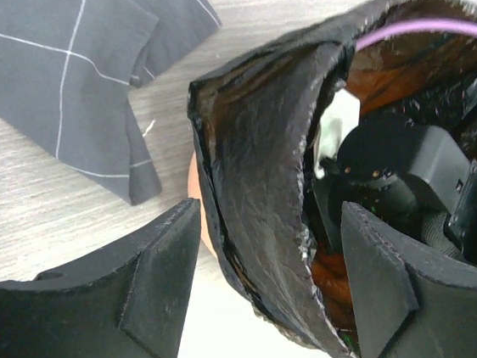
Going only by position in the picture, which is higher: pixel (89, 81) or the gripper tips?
pixel (89, 81)
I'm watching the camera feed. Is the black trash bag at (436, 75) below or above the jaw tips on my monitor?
above
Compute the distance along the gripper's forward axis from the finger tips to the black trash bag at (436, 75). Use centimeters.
16.4
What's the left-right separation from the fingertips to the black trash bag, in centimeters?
right: 13.5
